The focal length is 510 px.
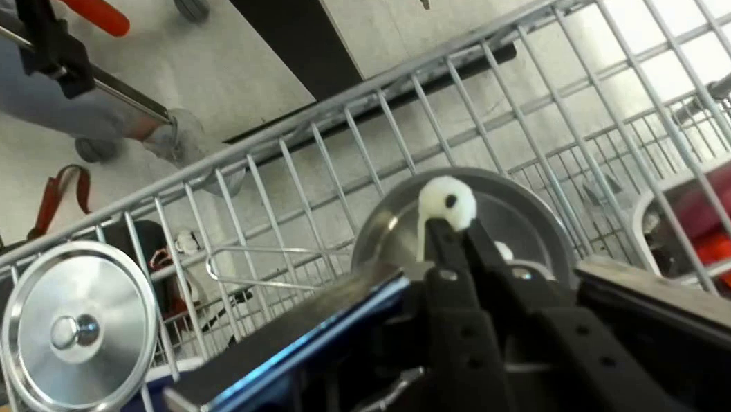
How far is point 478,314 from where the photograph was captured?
0.335 ft

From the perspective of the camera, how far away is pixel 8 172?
3.989 ft

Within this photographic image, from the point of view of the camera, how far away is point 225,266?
3.529 feet

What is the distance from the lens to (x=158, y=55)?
1147 millimetres

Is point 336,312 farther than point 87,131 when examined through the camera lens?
No

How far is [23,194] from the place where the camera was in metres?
1.199

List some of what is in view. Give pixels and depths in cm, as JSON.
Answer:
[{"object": "steel lid", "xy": [79, 332], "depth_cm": 28.9}, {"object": "shiny steel pot", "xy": [530, 212], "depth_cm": 22.4}]

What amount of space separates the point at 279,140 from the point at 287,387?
0.213m

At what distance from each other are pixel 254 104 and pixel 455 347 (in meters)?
1.050

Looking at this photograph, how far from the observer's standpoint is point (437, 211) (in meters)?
0.181

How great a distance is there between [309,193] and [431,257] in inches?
35.94

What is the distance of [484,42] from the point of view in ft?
0.883

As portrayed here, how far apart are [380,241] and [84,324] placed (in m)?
0.183

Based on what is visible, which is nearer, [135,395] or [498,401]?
[498,401]

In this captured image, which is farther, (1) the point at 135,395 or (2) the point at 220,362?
(1) the point at 135,395

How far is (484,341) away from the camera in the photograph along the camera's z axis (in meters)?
0.094

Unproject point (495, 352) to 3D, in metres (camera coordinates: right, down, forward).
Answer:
(0.023, 0.026, 0.091)

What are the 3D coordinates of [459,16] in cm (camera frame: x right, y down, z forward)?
(18.7, -37.7, 100.4)
